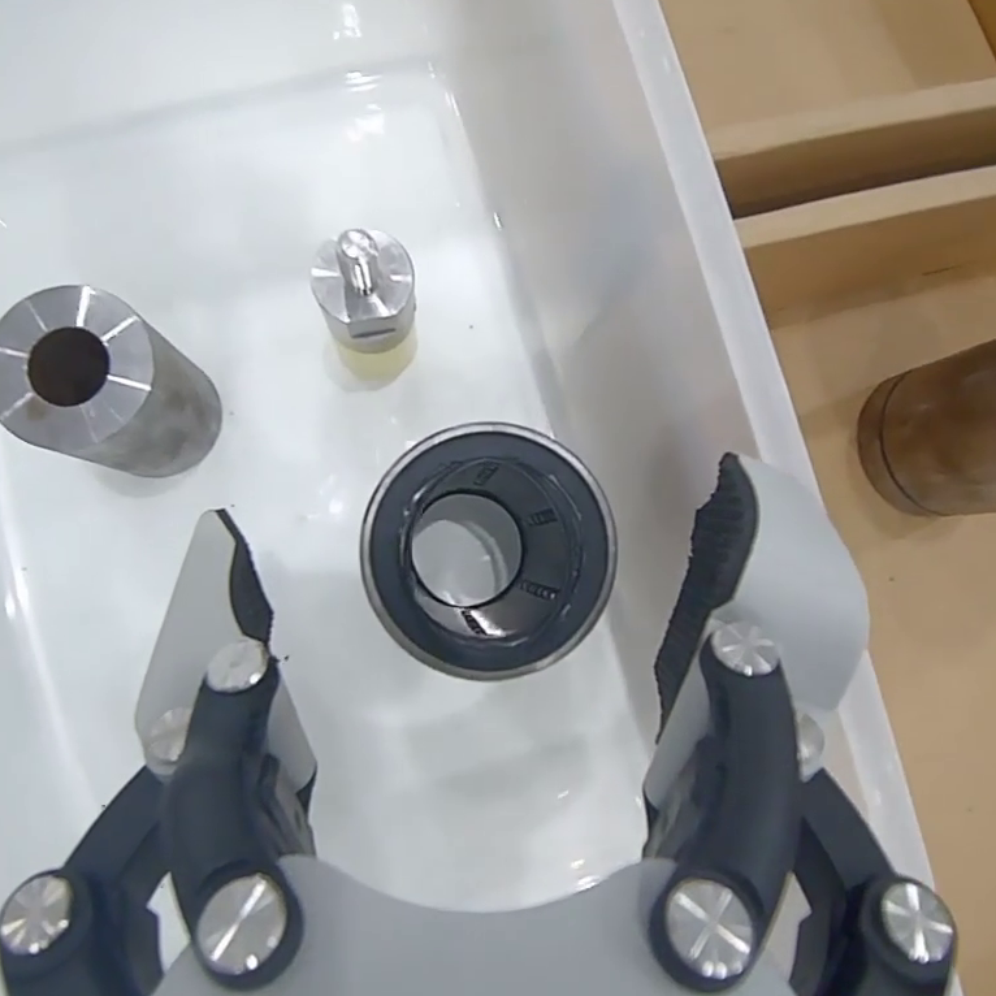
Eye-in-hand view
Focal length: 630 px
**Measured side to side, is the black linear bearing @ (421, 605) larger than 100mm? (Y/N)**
N

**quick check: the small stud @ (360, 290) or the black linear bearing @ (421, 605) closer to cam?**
black linear bearing

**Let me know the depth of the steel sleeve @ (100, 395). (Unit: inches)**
5.4

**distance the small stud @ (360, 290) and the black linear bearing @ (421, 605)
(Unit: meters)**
0.078

